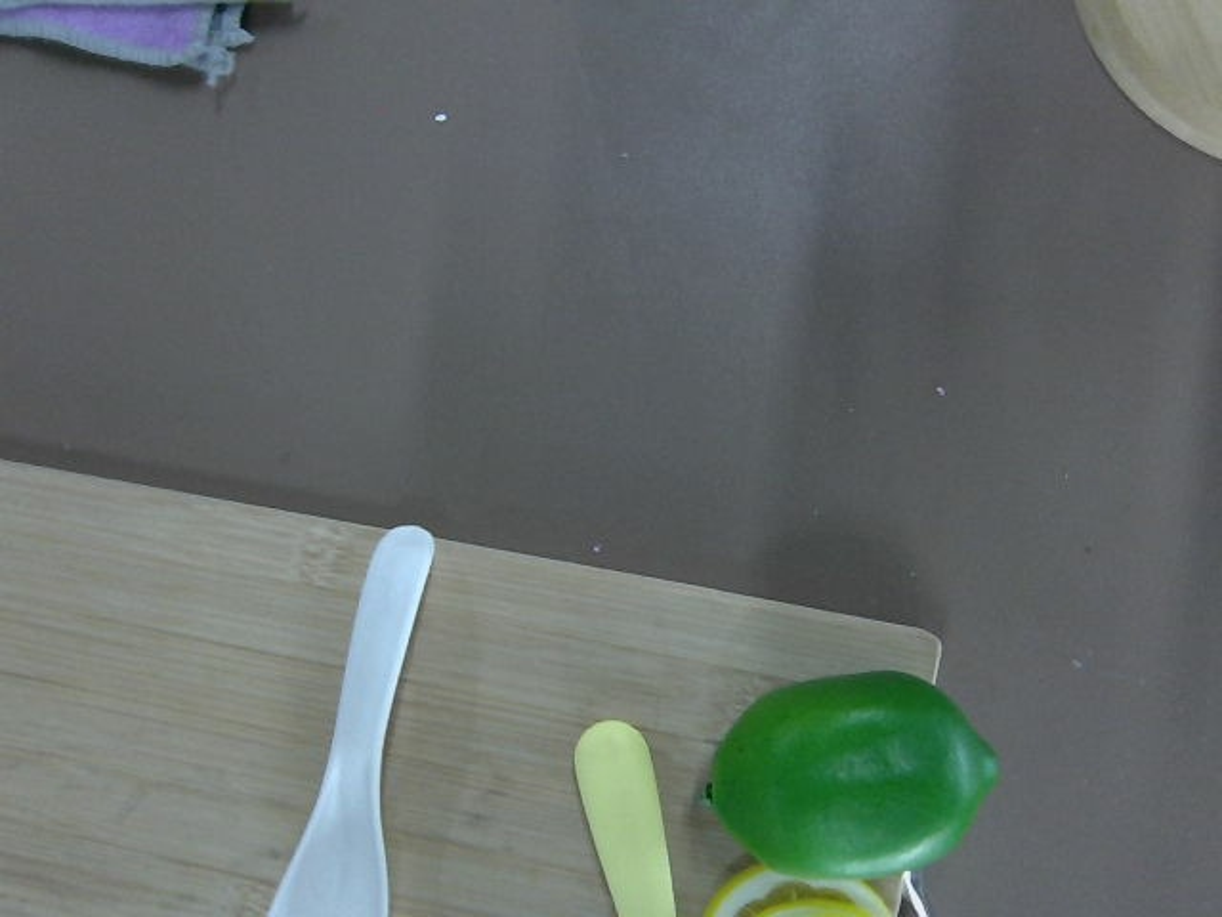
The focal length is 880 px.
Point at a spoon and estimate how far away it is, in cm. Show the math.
Location: (613, 763)
Edge pixels: (590, 826), (662, 814)
Size in pixels = √((662 - 590)² + (826 - 814)²) = 73 px
Real size ≈ 2.1 cm
Distance = focal length × real size / size in pixels = 880 × 2.1 / 73 = 25.3 cm
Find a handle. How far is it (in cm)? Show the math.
Location: (401, 562)
Edge pixels: (349, 762), (409, 525)
Size in pixels = √((409 - 349)² + (762 - 525)²) = 244 px
Real size ≈ 6.9 cm
Distance = focal length × real size / size in pixels = 880 × 6.9 / 244 = 24.9 cm
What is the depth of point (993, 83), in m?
0.275
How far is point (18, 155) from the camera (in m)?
0.299
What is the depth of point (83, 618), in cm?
27.2
